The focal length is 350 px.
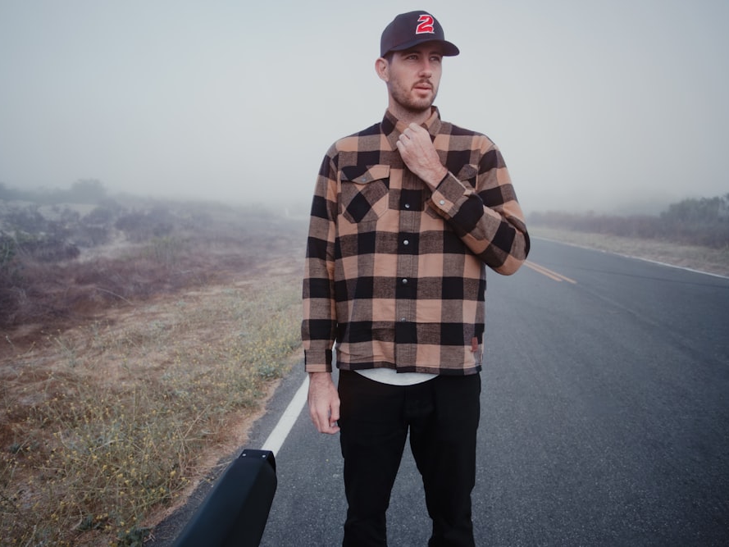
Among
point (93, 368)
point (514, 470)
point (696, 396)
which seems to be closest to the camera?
point (514, 470)

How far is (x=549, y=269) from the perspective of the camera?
32.8 ft

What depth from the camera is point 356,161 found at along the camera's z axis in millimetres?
1486

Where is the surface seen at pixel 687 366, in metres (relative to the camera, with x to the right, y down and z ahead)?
(3.54, 1.02, 4.06)

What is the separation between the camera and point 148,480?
2.35 meters

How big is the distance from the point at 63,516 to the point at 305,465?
1.49 meters

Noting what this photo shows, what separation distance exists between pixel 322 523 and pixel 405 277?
1.64 m

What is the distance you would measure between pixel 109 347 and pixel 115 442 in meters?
2.72

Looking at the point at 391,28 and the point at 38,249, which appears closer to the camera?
the point at 391,28

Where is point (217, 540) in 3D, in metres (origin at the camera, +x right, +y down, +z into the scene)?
(-0.31, 0.56, 0.72)

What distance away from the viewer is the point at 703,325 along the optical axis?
17.5 ft

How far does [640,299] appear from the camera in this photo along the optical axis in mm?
6713

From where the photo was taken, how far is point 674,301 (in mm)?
6537

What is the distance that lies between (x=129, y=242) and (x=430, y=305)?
14641mm

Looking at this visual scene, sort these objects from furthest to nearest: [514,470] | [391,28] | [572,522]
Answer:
[514,470] > [572,522] > [391,28]

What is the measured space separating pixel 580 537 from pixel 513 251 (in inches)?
69.4

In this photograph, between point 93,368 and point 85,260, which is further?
point 85,260

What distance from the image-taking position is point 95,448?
2.53 m

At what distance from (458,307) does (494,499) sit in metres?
1.59

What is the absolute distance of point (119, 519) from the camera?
2.03m

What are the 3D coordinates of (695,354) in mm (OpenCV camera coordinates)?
(3877, 953, 4345)

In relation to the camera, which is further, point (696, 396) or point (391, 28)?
point (696, 396)

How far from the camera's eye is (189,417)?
3070 mm
